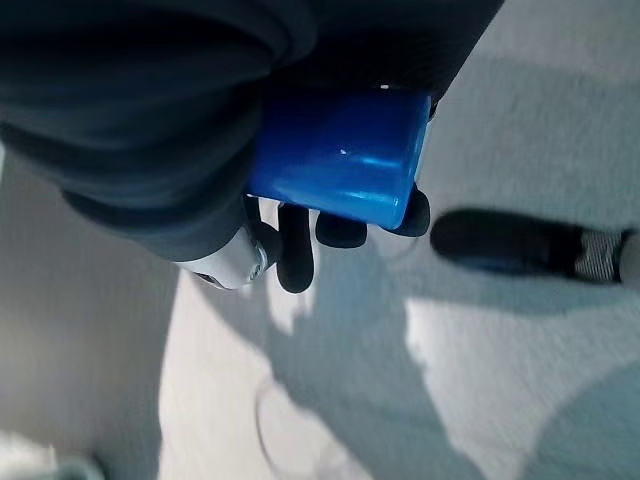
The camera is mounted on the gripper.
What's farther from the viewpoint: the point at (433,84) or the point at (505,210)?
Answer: point at (505,210)
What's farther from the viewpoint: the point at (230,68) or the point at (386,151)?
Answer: point at (386,151)
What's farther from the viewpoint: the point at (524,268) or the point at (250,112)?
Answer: point at (524,268)
